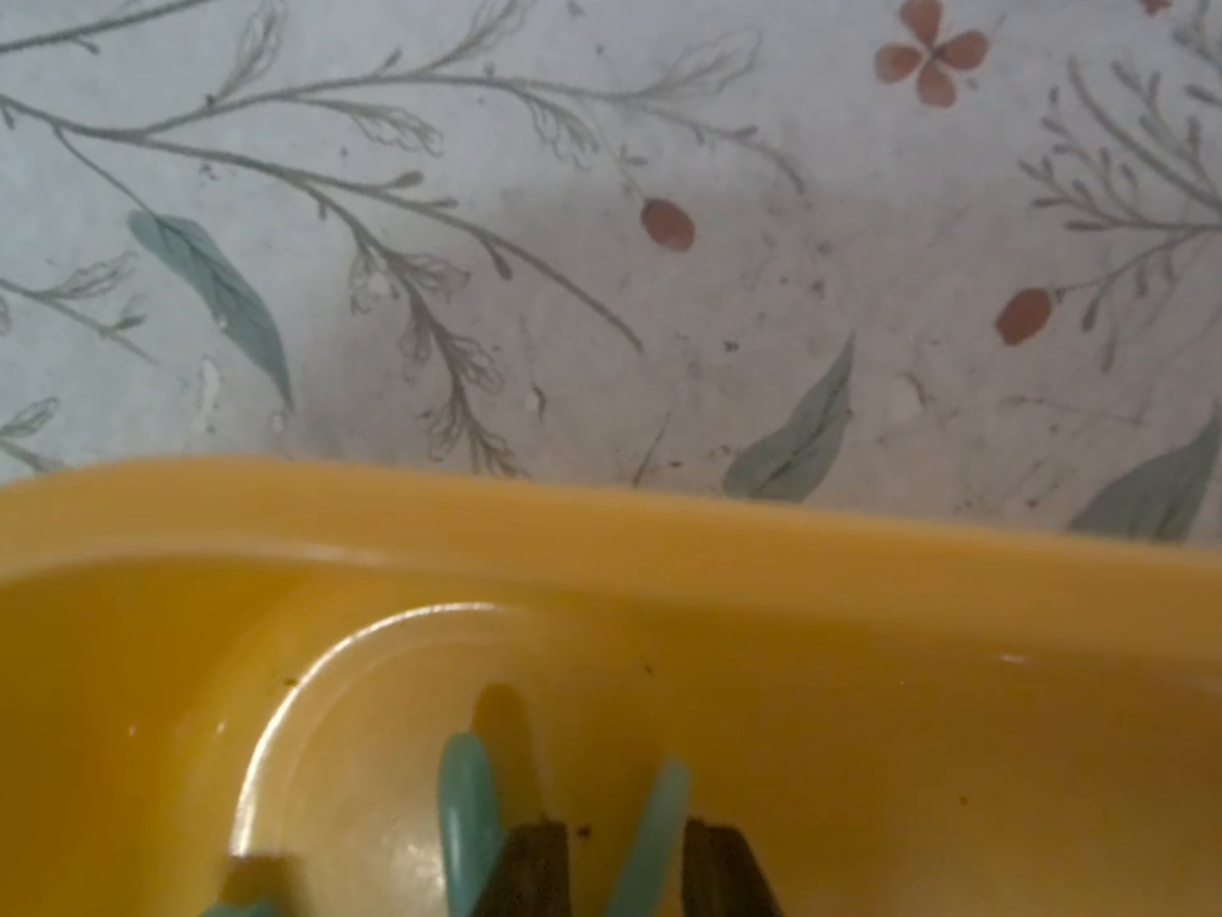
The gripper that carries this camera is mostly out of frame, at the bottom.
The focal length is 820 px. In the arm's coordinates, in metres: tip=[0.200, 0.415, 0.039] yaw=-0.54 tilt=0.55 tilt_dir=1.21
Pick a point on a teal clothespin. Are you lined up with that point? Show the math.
Teal clothespin: at (634, 912)
Spot straight below the gripper: (637, 834)
Offset right in the picture ≈ 0.001 m
Offset up in the picture ≈ -0.009 m
Picture right, in the arm's axes = (cos(yaw), sin(yaw)) = (cos(-0.54), sin(-0.54)) = (0.858, -0.514)
Picture up, in the arm's axes = (-sin(yaw), cos(yaw)) = (0.514, 0.858)
Move = offset right × picture right + offset up × picture up = 0.001 × (0.858, -0.514) + (-0.009) × (0.514, 0.858) = (-0.004, -0.008) m
New position = tip + move = (0.200, 0.415) + (-0.004, -0.008) = (0.196, 0.407) m
Length of the move = √((-0.004)² + (-0.008)²) = 0.009 m
Lined up (within 0.02 m)? 0.009 < 0.02, so yes
